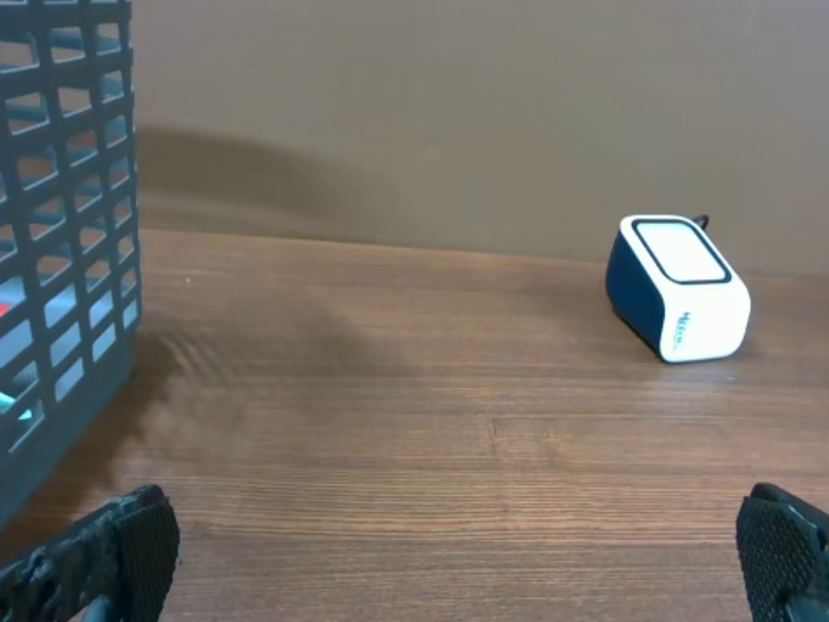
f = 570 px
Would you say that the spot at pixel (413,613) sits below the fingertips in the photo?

Yes.

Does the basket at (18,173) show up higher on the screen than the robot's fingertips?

Yes.

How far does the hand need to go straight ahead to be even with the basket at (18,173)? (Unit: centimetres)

The forward offset of the basket at (18,173) from the gripper's fingertips along the gripper's axis is 14.7 centimetres.

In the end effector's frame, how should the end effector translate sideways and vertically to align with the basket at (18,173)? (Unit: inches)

Aligning the claw with the basket at (18,173) in the tool frame takes 6.7 inches to the left and 1.0 inches up.

